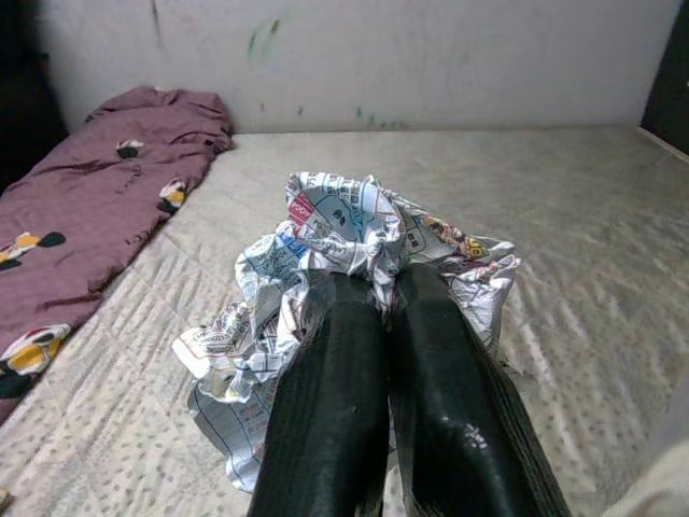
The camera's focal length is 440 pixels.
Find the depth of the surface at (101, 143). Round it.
approximately 114cm
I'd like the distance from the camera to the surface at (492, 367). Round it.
approximately 7cm
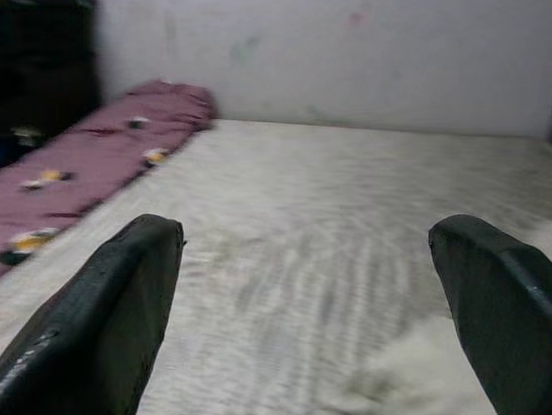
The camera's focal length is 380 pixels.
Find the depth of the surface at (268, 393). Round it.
approximately 52cm
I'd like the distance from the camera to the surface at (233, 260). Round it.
approximately 77cm
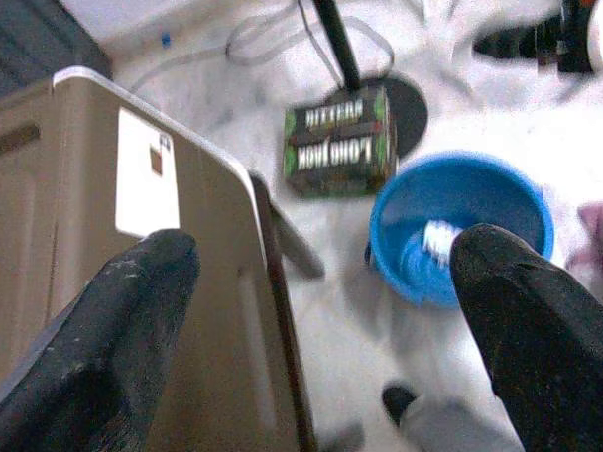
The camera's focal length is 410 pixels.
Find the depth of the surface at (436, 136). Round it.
approximately 93cm
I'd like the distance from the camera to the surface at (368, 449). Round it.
approximately 75cm
